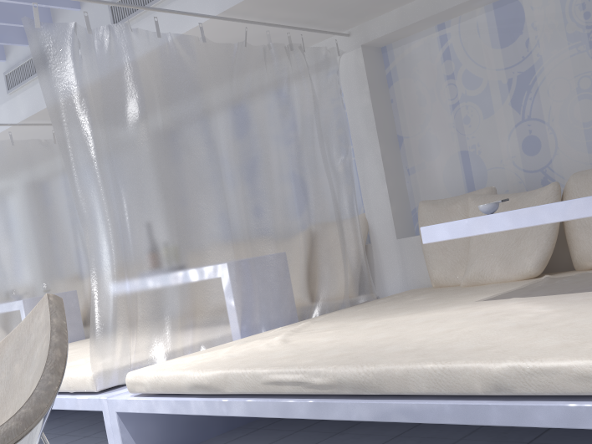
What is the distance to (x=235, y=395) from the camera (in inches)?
99.6

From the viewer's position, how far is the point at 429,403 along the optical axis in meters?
1.90

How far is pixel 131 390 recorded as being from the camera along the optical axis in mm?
2883

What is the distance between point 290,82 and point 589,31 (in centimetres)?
155

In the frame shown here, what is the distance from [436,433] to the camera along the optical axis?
2.67 meters

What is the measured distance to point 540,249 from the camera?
352cm

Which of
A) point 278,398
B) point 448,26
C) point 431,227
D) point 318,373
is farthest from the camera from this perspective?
point 448,26

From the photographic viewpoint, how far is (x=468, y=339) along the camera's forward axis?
2138 millimetres

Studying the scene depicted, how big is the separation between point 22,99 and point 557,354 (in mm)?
4540

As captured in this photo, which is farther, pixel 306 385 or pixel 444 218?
pixel 444 218

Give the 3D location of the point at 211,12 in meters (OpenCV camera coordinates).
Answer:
(-0.43, -1.08, 3.85)

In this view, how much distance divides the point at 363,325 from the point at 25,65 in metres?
3.41

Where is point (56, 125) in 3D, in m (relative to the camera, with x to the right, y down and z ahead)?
(-0.98, -0.39, 3.08)

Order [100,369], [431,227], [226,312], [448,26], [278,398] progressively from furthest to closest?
[448,26]
[226,312]
[100,369]
[431,227]
[278,398]

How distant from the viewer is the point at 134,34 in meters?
3.37

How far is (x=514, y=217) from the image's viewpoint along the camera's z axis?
8.40 ft

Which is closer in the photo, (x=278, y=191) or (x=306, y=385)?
(x=306, y=385)

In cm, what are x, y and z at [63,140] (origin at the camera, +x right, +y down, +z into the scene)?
(-96, -34, 310)

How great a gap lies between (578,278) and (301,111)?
1.73 metres

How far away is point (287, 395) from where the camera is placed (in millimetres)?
2360

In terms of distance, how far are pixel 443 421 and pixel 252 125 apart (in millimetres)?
2282

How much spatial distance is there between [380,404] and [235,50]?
2.35 m
